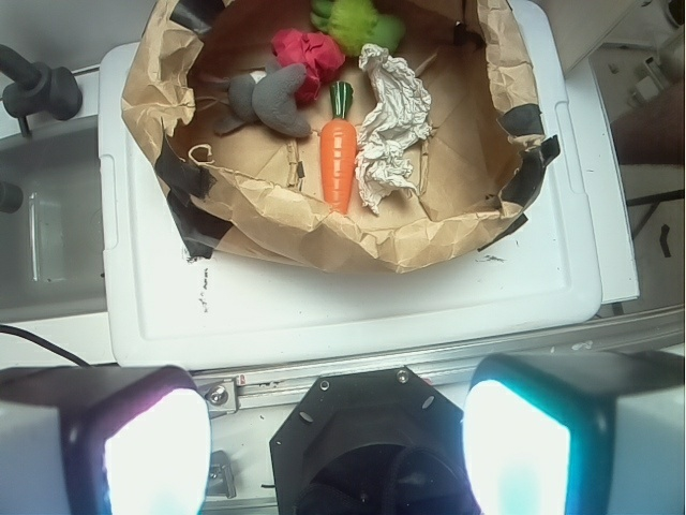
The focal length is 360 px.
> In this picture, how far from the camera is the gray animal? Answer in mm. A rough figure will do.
~270 millimetres
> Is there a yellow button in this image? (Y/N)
N
